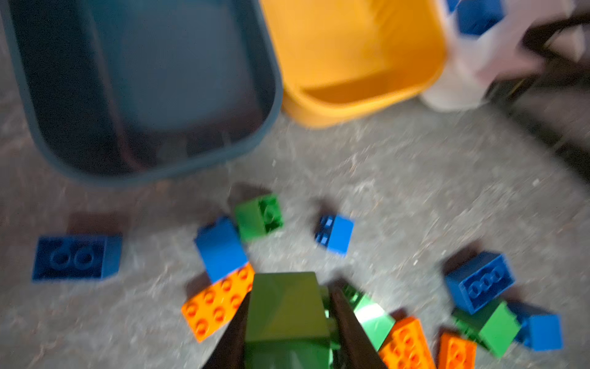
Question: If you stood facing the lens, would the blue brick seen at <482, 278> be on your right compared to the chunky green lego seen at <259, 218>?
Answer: No.

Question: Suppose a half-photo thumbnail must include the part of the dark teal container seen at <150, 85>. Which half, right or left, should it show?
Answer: Left.

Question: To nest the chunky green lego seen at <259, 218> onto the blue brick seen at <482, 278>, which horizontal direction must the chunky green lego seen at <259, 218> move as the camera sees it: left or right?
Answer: Right.

